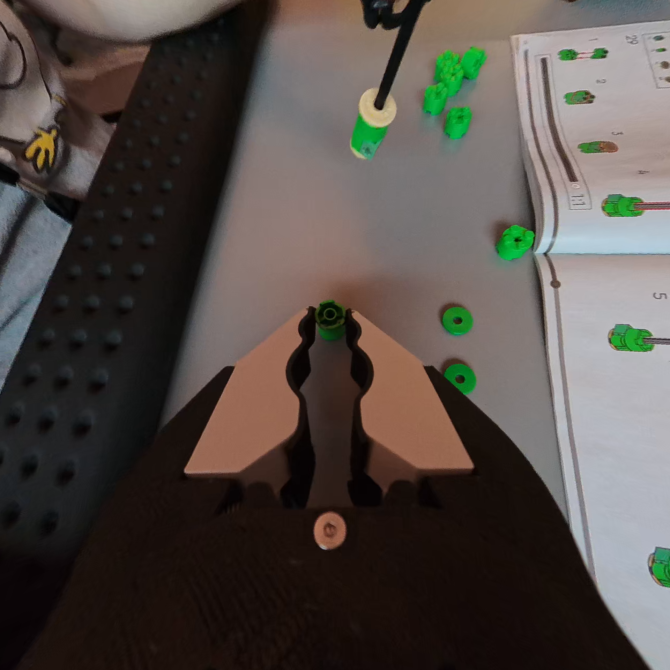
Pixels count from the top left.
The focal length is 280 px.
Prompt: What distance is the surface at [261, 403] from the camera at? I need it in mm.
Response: 81 millimeters

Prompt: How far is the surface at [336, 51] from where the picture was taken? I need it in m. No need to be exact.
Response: 0.24 meters

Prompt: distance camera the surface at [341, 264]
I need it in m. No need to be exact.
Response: 0.18 meters

